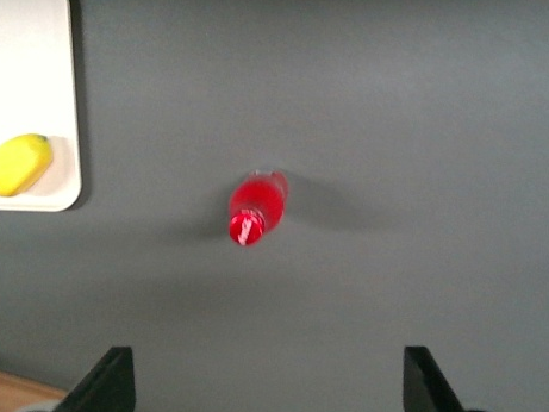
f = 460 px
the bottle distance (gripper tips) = 240 millimeters
